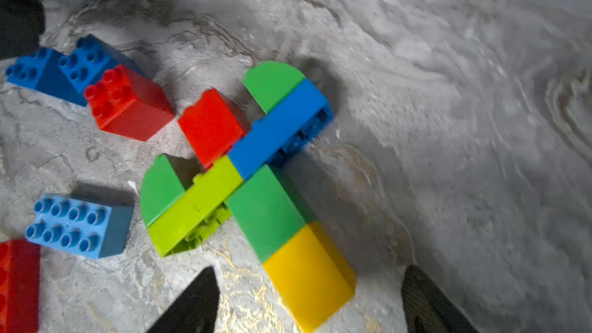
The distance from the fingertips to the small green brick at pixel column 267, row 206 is 2.4 in.
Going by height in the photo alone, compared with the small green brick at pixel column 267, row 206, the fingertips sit lower.
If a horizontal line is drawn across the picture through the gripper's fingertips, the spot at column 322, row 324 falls below it.
